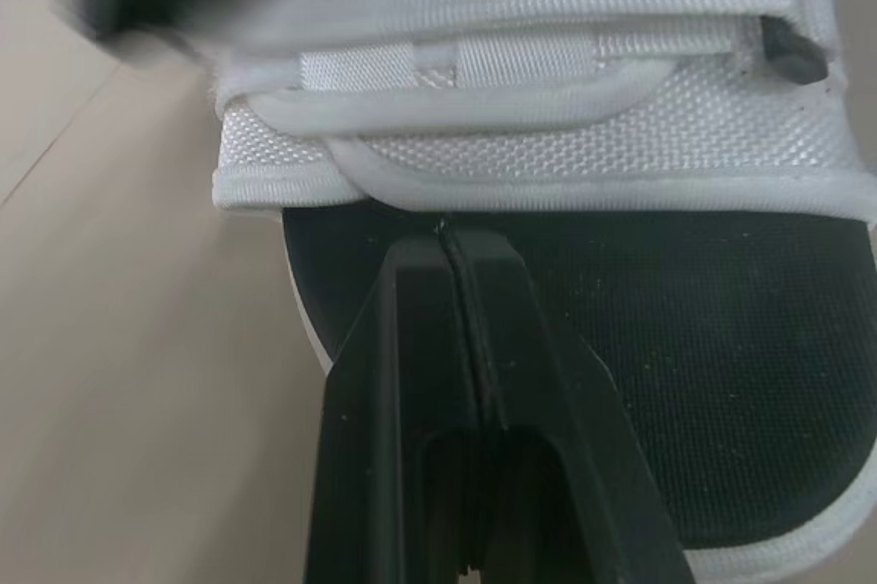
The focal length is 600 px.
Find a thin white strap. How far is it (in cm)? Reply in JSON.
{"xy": [594, 99], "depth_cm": 9.5}
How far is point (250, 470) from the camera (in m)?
0.118
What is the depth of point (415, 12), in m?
0.101
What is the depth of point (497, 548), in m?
0.063
